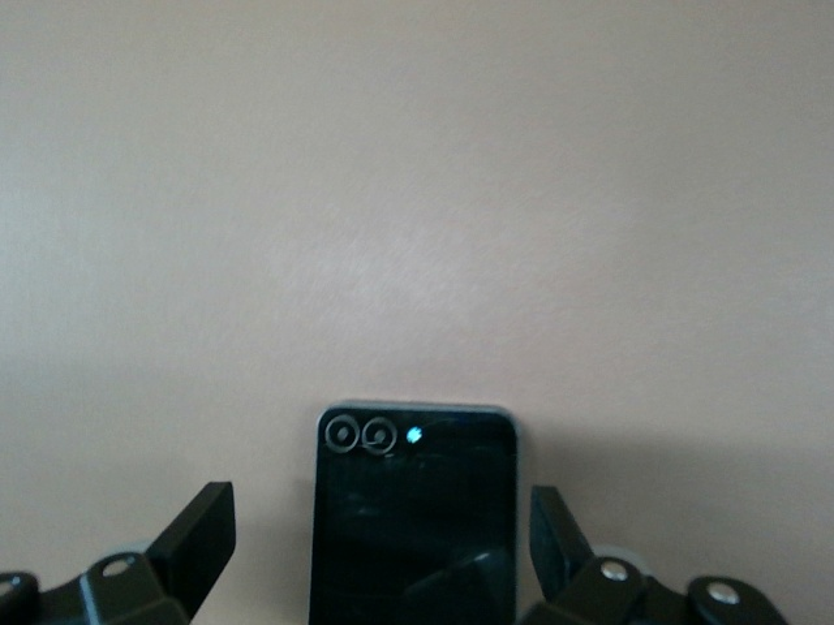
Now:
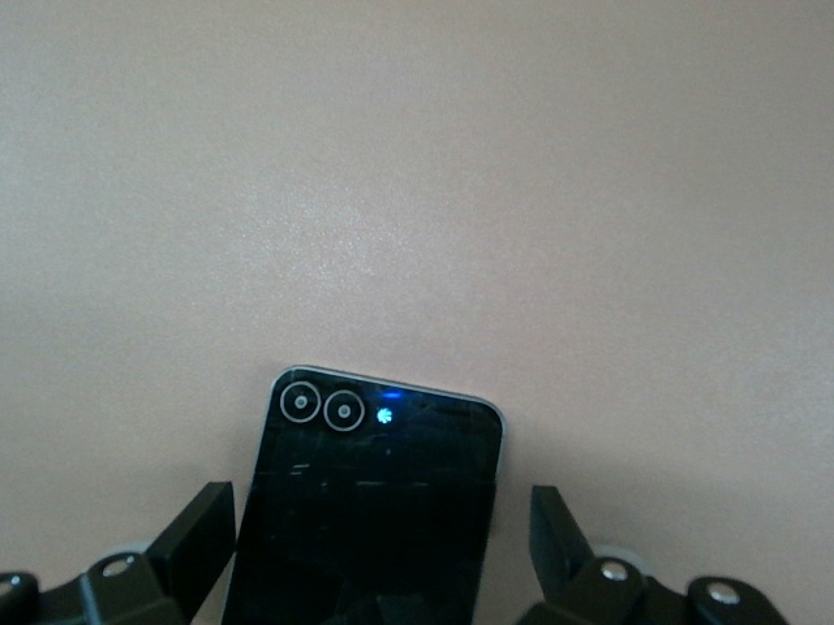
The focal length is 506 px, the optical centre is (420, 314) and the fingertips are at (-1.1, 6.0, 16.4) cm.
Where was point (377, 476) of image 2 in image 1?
[414, 487]
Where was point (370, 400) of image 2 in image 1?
[400, 424]
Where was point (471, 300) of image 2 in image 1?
[477, 321]
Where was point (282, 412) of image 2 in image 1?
[328, 444]
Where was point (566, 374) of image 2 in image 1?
[570, 373]
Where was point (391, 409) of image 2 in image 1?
[419, 428]
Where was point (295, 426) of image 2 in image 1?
[341, 455]
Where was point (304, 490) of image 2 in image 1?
[358, 506]
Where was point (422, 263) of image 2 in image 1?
[429, 296]
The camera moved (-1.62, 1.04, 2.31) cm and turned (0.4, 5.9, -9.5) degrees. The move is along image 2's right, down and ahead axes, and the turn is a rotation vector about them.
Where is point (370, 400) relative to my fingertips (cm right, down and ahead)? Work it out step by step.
Match in image 1: (400, 424)
Lens distortion: small
Without the rotation = (400, 424) rotated by (-0.4, -5.9, 9.5) degrees = (329, 420)
Disparity in x = 329 − 370 = -41 px
Pixels from centre = 329 − 420 = -91 px
Depth = (focal length × move right − pixels from centre × move ahead) ÷ disparity = (506 × (-1.62) − (-91) × 2.31) ÷ (-41) = (-819.72 − (-210.21)) ÷ (-41) = -609.51 ÷ (-41) = 14.9 cm
Right of the camera = (x − centre x) × depth ÷ focal length = (370 − 420) × 14.9 ÷ 506 = -1.5 cm
Down from the camera = (y − centre y) × depth ÷ focal length = (400 − 314) × 14.9 ÷ 506 = 2.5 cm
From the fingertips = (right, down, depth) − fingertips = (-1.5, 2.5, 14.9) − (-1.1, 6.0, 16.4) = (-0.4, -3.5, -1.5) cm
Would the fingertips close on that exact spot? no
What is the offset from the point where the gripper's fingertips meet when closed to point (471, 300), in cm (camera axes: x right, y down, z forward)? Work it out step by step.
Match in image 1: (477, 321)
Lens distortion: small
Without the rotation = (477, 321) rotated by (-0.4, -5.9, 9.5) degrees = (423, 329)
Disparity in x = 423 − 471 = -48 px
Pixels from centre = 423 − 420 = 3 px
Depth = (focal length × move right − pixels from centre × move ahead) ÷ disparity = (506 × (-1.62) − 3 × 2.31) ÷ (-48) = (-819.72 − 6.93) ÷ (-48) = -826.65 ÷ (-48) = 17.2 cm
Right of the camera = (x − centre x) × depth ÷ focal length = (471 − 420) × 17.2 ÷ 506 = 1.7 cm
Down from the camera = (y − centre y) × depth ÷ focal length = (300 − 314) × 17.2 ÷ 506 = -0.5 cm
From the fingertips = (right, down, depth) − fingertips = (1.7, -0.5, 17.2) − (-1.1, 6.0, 16.4) = (2.8, -6.5, 0.8) cm
Would the fingertips close on that exact spot? no
